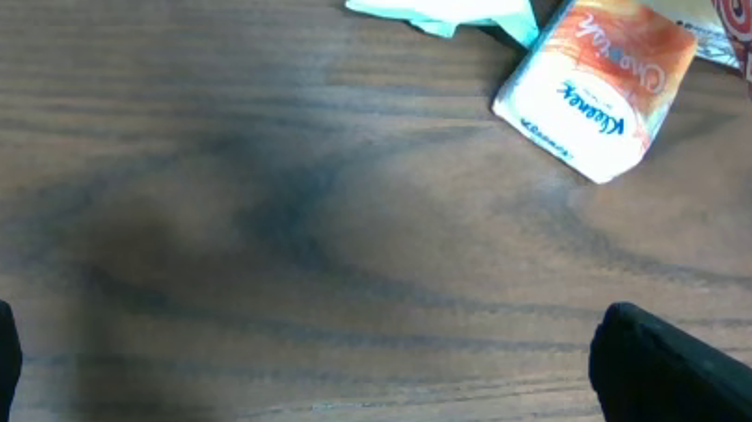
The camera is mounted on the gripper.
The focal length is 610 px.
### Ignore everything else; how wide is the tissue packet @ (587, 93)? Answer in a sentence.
I'd estimate 0.055 m.

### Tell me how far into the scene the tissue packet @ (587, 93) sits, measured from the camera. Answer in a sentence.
It's 0.233 m away.

